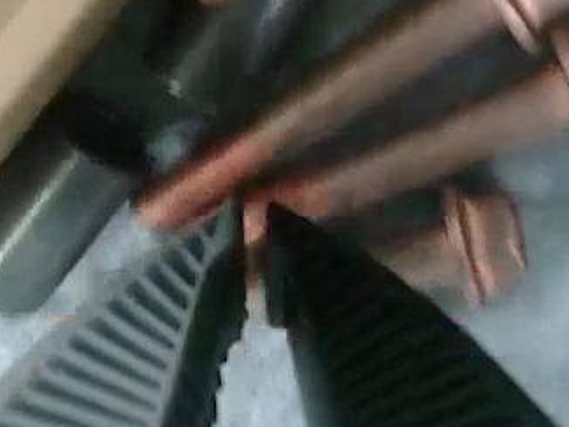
Depth reading at the box wall near <67, 9> (inches)? A rough figure will do. Say it as you would aloud.
four inches
Depth reading at the dark sleeve near <32, 220> (inches)? A rough figure will do. Say it as you would aloud.
five inches
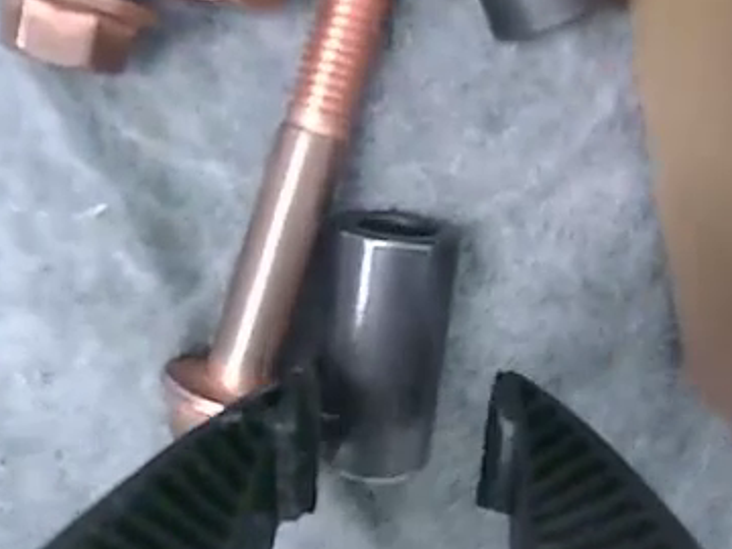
Depth reading at the short dark sleeve near <389, 332> (inches)? A rough figure will do. Say it as you would aloud.
five inches
Depth reading at the spot at pixel <7, 17> (inches)? A rough figure will do. Say it as you would aloud.
four inches
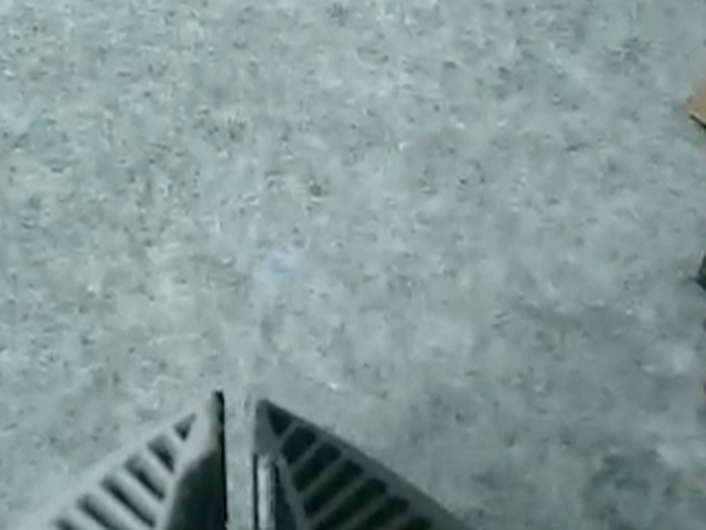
Depth reading at the spot at pixel <179, 489> (inches)? A rough figure will do. Say it as you would aloud.
four inches
Depth reading at the spot at pixel <526, 196> (inches)? A rough figure will do. Say it as you would aloud.
eight inches
